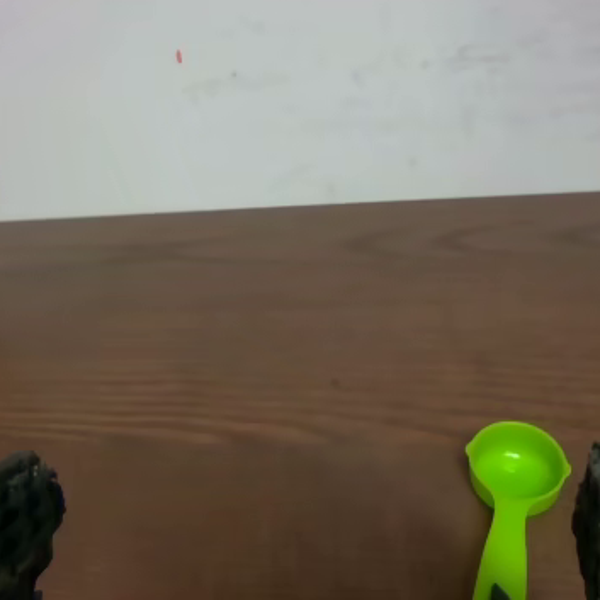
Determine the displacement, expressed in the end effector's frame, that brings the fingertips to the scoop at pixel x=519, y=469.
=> Right by 10.0 centimetres; down by 13.0 centimetres; forward by 14.0 centimetres.
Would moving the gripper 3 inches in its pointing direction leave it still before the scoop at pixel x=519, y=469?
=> Yes.
